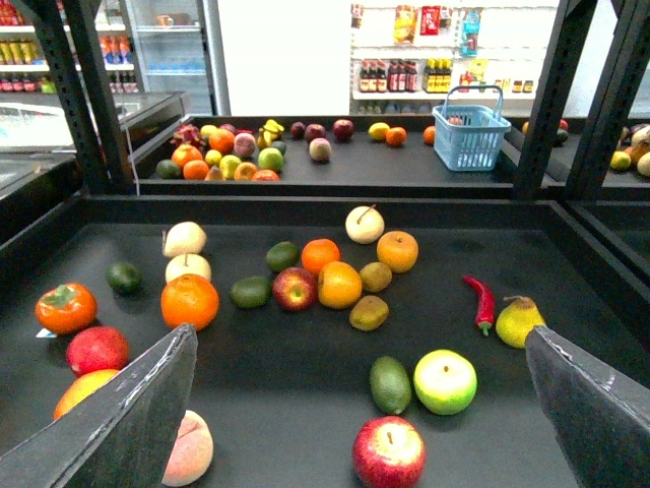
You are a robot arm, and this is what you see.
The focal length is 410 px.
**Question:** Along the approach axis only, how far from the fingertips to the shiny red apple at <389, 451>? Give it in cm. Just the number.
**Answer:** 20.1

**Question:** How far should the hand move laterally to line up with the shiny red apple at <389, 451>? Give it in cm. Just the number. Count left as positive.
**Answer:** -6.3

**Question:** Which direction, up or down in its own view, must the hand go to point right at the shiny red apple at <389, 451>?
**Answer:** down

